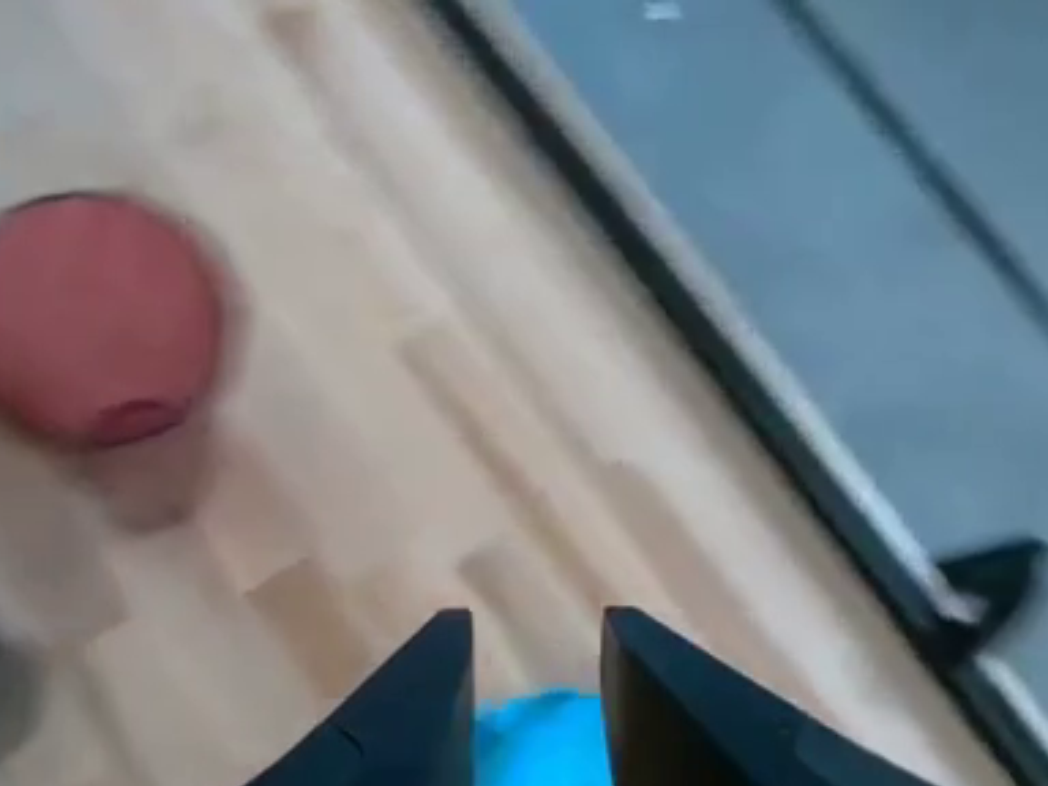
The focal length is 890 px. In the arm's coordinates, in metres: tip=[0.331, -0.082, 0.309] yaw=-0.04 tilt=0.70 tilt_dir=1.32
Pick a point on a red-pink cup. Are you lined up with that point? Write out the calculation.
Red-pink cup: at (85, 312)
Going straight down, the gripper lands at: (366, 750)
Gap right in the image ≈ -0.111 m
Gap up in the image ≈ 0.136 m
Image right, in the arm's axes = (cos(yaw), sin(yaw)) = (cos(-0.04), sin(-0.04)) = (0.999, -0.040)
Image up, in the arm's axes = (-sin(yaw), cos(yaw)) = (0.040, 0.999)
Move = gap right × image right + gap up × image up = -0.111 × (0.999, -0.040) + 0.136 × (0.040, 0.999) = (-0.105, 0.140) m
Target = tip + move = (0.331, -0.082) + (-0.105, 0.140) = (0.226, 0.058) m
Length of the move = √((-0.105)² + 0.140²) = 0.175 m
Lined up (within 0.02 m)? 0.175 ≥ 0.02, so no
